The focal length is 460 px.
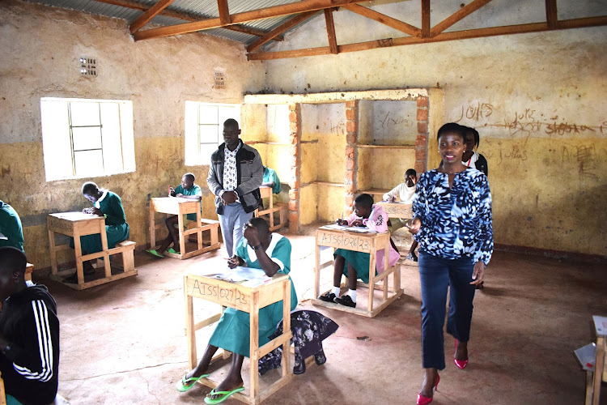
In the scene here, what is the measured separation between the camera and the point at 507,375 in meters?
3.39

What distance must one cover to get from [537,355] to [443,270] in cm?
153

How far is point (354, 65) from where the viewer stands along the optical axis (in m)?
7.65

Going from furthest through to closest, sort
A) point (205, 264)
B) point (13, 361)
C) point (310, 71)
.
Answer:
point (310, 71)
point (205, 264)
point (13, 361)

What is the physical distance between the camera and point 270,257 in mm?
3215

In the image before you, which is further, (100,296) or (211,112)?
(211,112)

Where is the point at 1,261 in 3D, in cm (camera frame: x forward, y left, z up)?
(229, 152, -29)

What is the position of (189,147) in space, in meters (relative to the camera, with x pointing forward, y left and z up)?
(7.91, 1.97, 0.96)

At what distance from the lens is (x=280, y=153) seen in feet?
29.0

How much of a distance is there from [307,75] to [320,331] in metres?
5.75

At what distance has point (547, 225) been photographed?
6.61m

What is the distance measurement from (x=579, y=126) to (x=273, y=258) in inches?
205

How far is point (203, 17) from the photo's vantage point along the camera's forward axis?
7027mm

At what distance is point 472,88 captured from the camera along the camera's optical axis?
267 inches

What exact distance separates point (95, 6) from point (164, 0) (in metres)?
0.91

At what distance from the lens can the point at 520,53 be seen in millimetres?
6453

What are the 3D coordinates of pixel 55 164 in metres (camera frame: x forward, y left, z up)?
(6.33, 3.43, 0.53)

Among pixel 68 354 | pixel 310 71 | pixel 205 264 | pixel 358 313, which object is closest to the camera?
pixel 68 354

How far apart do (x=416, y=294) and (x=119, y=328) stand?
3.11 meters

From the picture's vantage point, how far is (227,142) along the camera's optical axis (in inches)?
192

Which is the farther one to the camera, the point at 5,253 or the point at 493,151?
the point at 493,151

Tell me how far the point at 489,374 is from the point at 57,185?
5256 millimetres
